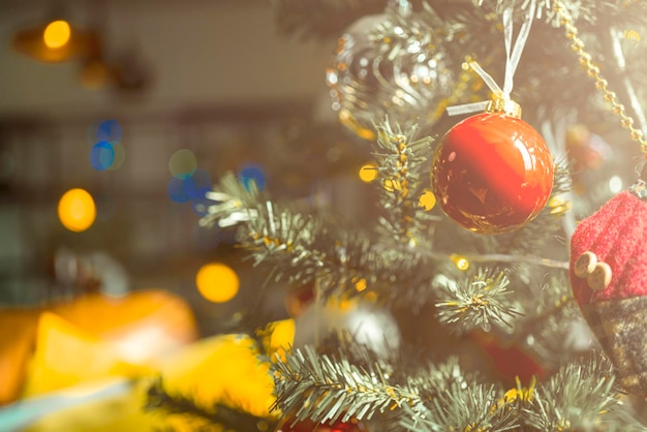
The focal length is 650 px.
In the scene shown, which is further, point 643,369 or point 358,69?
point 358,69

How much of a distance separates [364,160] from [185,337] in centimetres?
110

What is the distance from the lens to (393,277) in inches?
24.1

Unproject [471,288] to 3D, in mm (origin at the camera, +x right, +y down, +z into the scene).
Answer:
(96, 47, 421)

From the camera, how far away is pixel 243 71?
5348 millimetres

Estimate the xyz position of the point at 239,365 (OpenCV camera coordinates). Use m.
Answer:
(-0.14, 0.25, 1.08)

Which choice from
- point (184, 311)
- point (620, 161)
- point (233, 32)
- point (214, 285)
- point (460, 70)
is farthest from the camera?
point (233, 32)

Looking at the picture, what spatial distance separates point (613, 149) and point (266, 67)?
4641mm

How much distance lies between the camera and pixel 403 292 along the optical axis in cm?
63

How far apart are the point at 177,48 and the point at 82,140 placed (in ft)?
3.98

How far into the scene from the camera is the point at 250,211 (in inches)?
22.3

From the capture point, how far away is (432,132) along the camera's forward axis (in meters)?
0.48

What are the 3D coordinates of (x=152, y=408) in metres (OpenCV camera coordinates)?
(-0.18, 0.21, 0.69)

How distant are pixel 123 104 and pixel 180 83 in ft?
1.85

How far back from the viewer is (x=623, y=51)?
57 cm

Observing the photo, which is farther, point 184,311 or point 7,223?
point 7,223

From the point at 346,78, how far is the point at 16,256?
572 centimetres

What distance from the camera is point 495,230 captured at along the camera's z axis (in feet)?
1.41

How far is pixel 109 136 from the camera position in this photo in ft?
18.6

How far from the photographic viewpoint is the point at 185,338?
1749 millimetres

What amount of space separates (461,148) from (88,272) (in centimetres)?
244

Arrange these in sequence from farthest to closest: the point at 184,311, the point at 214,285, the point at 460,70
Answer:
the point at 214,285 → the point at 184,311 → the point at 460,70

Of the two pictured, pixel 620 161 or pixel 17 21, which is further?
pixel 17 21
